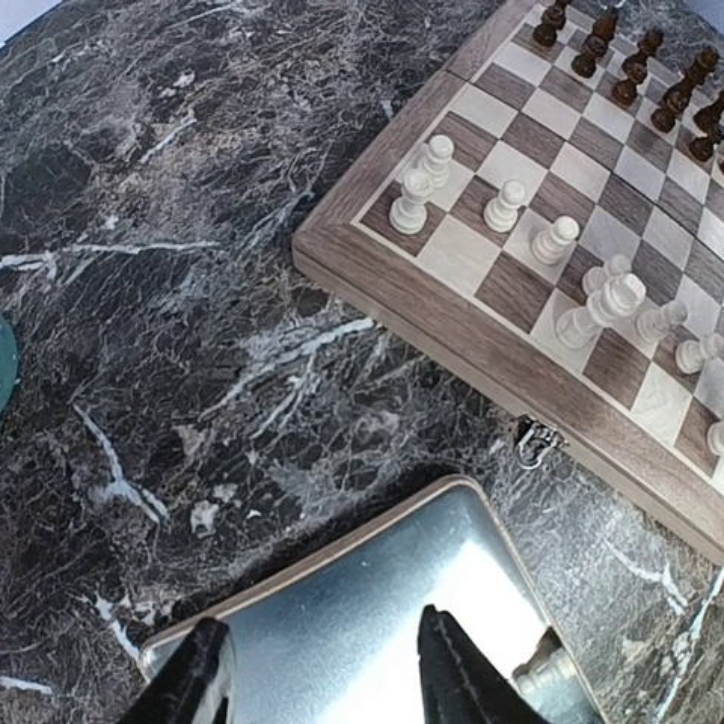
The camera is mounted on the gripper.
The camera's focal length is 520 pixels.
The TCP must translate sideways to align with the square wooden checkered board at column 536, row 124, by 11.8 centimeters right.
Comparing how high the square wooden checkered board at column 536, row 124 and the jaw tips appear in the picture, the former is higher.
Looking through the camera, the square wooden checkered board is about 24.7 centimeters away.
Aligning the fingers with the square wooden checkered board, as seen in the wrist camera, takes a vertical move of 10.7 centimeters up.
